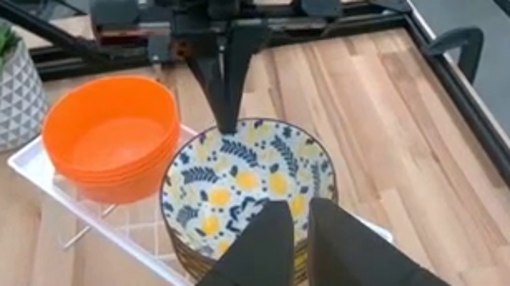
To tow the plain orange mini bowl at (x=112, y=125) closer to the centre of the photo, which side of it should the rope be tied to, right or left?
Right.
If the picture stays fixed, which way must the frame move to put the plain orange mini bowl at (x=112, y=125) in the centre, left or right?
Left.
